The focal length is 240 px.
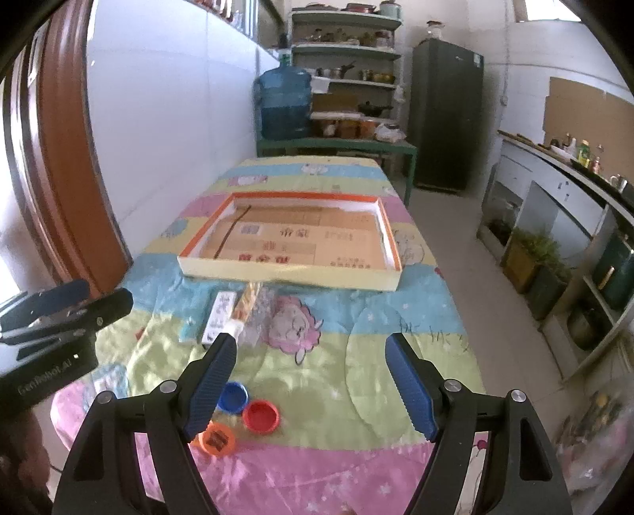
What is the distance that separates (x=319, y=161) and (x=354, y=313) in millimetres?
644

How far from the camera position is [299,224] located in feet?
1.373

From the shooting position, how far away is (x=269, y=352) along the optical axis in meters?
0.235

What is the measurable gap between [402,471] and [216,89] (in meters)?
0.914

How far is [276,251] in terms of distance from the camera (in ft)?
1.183

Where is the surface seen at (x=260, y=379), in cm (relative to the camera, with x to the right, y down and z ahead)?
(-5.0, 10.2, 21.1)

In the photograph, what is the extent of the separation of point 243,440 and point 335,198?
0.425m

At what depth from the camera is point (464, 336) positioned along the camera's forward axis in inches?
9.47

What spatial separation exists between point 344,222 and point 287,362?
0.917ft

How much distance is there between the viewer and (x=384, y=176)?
2.178 ft

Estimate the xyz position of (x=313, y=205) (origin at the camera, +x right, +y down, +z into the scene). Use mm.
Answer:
(1, -130, 474)

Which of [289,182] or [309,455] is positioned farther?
[289,182]

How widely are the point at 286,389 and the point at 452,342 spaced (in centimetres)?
18.6

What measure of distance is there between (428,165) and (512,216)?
99.9cm

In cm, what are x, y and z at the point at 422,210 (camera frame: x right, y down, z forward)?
(82.0, -45.2, 167.2)

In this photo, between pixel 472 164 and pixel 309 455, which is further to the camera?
pixel 472 164

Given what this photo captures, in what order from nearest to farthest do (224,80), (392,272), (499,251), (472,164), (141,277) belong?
1. (392,272)
2. (141,277)
3. (224,80)
4. (499,251)
5. (472,164)

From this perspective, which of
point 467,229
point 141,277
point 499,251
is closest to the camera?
point 141,277

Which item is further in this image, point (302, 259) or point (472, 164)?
point (472, 164)

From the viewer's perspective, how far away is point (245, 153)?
0.921 meters

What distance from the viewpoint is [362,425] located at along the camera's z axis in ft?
0.578

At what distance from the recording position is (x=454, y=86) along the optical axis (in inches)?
53.71

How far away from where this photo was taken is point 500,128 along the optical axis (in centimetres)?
137.1
